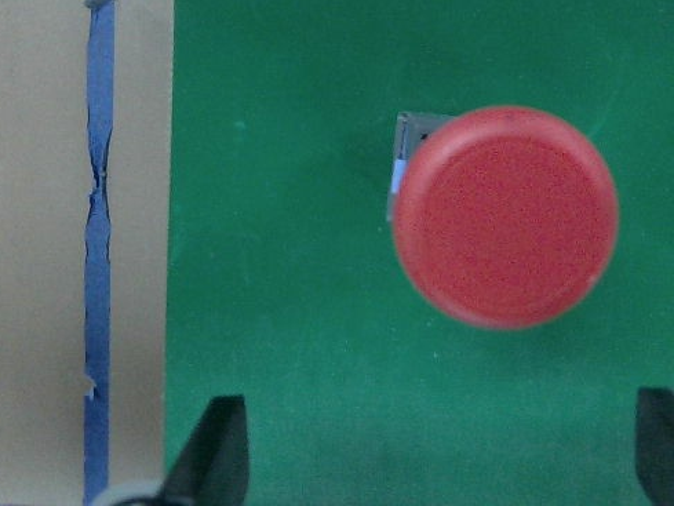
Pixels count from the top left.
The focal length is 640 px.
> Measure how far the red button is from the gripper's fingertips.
0.065 m
